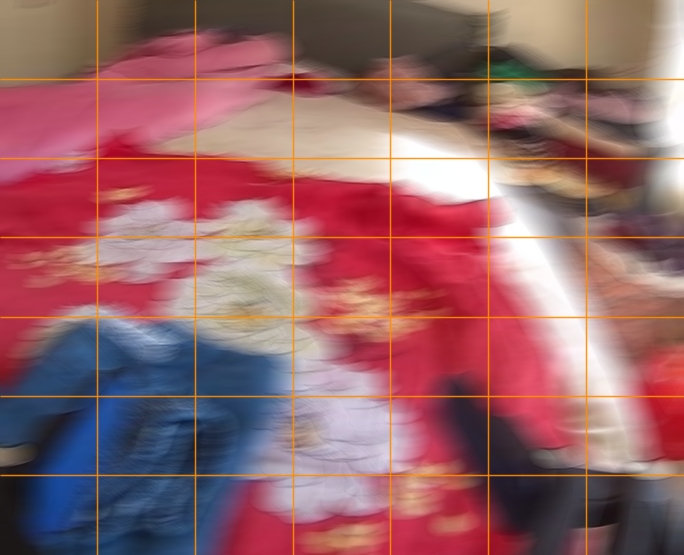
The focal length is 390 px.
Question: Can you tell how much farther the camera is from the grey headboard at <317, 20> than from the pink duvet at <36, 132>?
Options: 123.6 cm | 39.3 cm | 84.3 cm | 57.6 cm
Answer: 123.6 cm

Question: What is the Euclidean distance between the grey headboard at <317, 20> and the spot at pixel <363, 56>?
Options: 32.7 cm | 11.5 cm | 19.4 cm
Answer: 32.7 cm

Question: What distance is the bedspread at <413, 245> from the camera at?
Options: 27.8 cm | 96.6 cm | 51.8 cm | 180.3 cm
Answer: 51.8 cm

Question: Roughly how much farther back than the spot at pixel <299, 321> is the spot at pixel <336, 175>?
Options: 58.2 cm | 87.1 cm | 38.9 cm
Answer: 38.9 cm

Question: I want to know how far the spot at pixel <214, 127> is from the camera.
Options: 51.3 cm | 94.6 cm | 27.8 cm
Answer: 94.6 cm

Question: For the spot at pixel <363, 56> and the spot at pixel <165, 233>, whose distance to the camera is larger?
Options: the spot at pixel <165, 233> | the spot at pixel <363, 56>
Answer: the spot at pixel <363, 56>

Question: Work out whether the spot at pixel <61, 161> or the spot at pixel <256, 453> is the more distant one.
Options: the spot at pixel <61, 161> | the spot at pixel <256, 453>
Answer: the spot at pixel <61, 161>

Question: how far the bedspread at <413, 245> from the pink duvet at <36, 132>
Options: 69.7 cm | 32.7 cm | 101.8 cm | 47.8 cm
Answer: 69.7 cm

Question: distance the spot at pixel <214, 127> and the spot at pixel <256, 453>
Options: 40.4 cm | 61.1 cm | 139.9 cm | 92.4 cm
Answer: 92.4 cm

